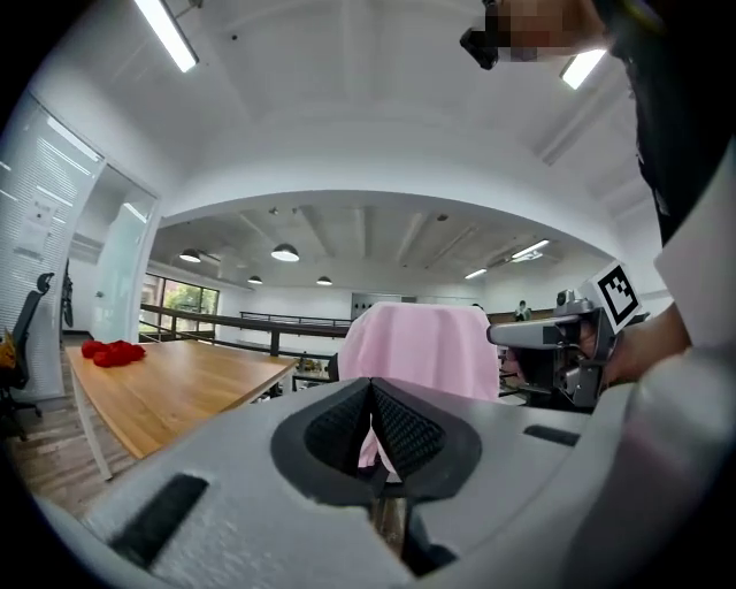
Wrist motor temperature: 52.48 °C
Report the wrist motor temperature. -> The wrist motor temperature is 52.48 °C.
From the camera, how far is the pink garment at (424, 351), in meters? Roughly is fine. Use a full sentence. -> The distance between the lens and the pink garment at (424, 351) is 0.4 m.
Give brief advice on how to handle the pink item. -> Pinch an edge and lift gently
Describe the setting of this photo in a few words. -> A bright, white-walled indoor workspace
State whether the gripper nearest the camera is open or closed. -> The gripper's tips are together, so it looks closed.
